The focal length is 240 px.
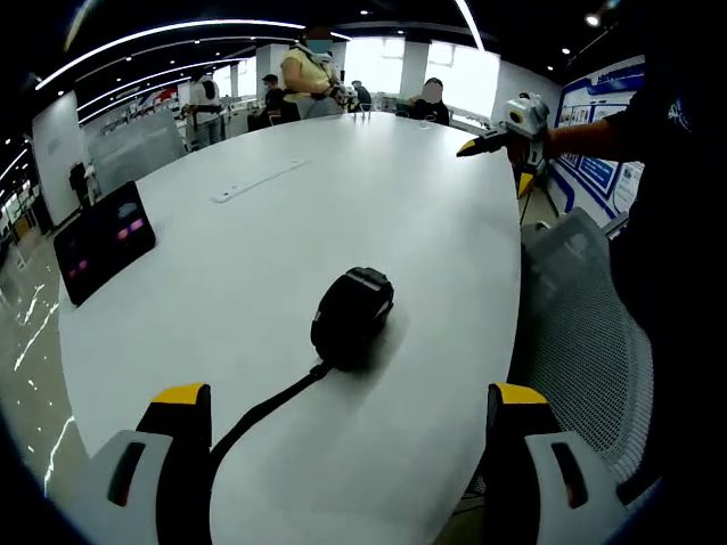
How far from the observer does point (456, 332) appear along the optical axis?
0.272 metres

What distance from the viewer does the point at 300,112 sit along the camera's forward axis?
1263 mm

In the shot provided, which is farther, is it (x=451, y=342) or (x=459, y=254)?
(x=459, y=254)

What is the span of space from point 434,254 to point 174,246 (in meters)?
0.445

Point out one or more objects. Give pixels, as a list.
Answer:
- mesh chair [580, 330]

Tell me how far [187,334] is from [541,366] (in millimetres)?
444

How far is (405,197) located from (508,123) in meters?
0.275

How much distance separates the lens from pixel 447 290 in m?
0.319

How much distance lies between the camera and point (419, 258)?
359 mm

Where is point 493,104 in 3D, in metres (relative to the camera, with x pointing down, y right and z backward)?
(-3.517, 2.744, -3.559)

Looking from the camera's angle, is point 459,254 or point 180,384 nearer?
point 180,384

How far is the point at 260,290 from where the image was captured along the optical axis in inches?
11.14

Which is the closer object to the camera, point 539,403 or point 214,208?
point 539,403

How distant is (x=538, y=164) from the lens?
296 mm

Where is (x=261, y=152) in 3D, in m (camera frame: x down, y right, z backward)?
(-0.412, -0.344, -0.694)

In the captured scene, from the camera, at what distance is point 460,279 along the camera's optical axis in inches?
13.19

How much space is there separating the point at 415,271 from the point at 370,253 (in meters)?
0.070

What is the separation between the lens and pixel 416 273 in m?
0.335
